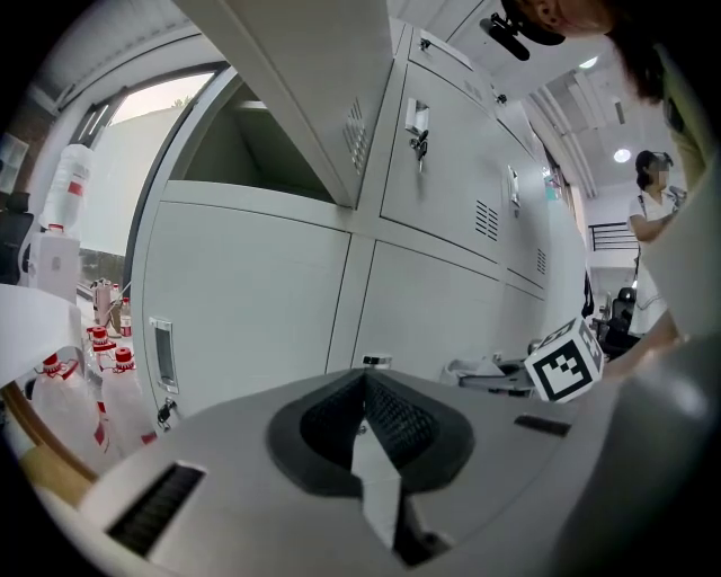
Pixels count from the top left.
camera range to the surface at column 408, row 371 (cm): 23
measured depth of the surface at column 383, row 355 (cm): 22
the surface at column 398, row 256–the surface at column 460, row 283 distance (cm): 12
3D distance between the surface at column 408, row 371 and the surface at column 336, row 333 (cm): 12
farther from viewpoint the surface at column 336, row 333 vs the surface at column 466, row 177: surface at column 466, row 177
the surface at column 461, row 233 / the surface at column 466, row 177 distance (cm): 12
